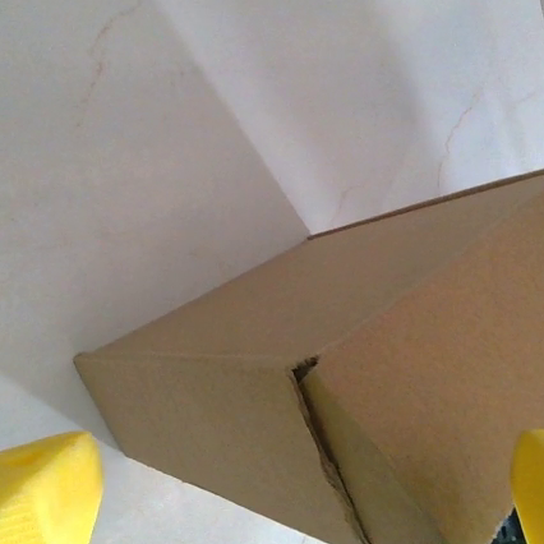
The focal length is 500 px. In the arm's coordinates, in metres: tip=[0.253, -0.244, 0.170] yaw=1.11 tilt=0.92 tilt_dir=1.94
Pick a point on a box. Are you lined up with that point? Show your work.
Box: at (400, 374)
Spot straight below the gripper: (61, 406)
Offset right in the picture ~ 0.024 m
Offset up in the picture ~ 0.014 m
Picture right, in the arm's axes = (cos(yaw), sin(yaw)) = (cos(1.11), sin(1.11)) = (0.445, 0.896)
Picture up, in the arm's axes = (-sin(yaw), cos(yaw)) = (-0.896, 0.445)
Move = offset right * picture right + offset up * picture up = 0.024 * (0.445, 0.896) + 0.014 * (-0.896, 0.445) = (-0.002, 0.028) m
New position = tip + move = (0.253, -0.244) + (-0.002, 0.028) = (0.251, -0.216) m
Distance to move = sqrt((-0.002)**2 + 0.028**2) = 0.028 m
Lined up (within 0.02 m)? 0.028 >= 0.02, so no
